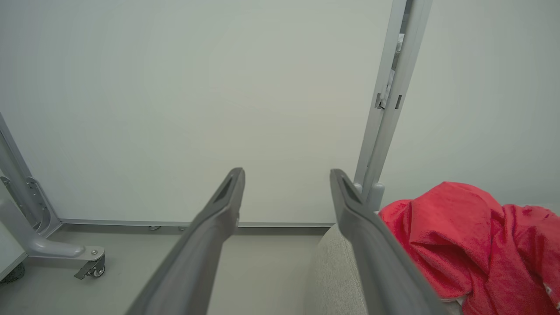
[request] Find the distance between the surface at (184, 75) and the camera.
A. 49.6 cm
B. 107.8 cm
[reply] A. 49.6 cm
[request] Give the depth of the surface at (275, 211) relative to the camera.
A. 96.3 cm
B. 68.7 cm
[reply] B. 68.7 cm
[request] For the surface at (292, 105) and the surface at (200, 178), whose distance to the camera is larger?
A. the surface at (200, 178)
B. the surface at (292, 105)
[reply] A. the surface at (200, 178)
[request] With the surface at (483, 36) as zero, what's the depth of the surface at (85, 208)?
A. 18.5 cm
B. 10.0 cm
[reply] A. 18.5 cm
